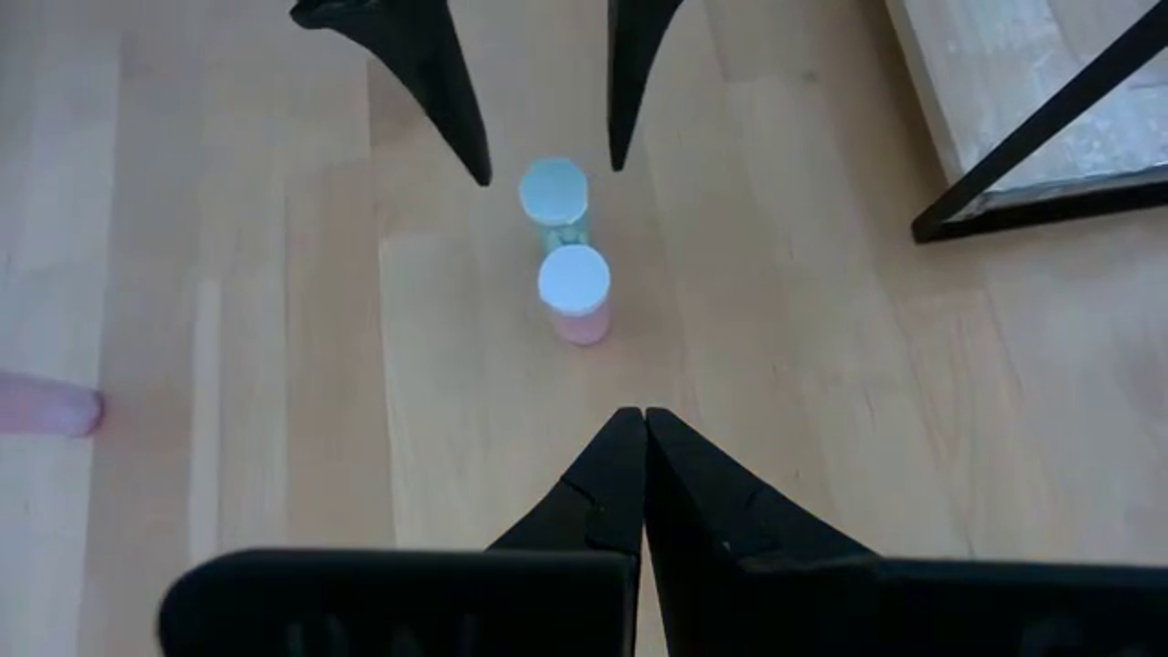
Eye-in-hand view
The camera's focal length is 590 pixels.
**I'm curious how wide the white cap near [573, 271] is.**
2.6 centimeters

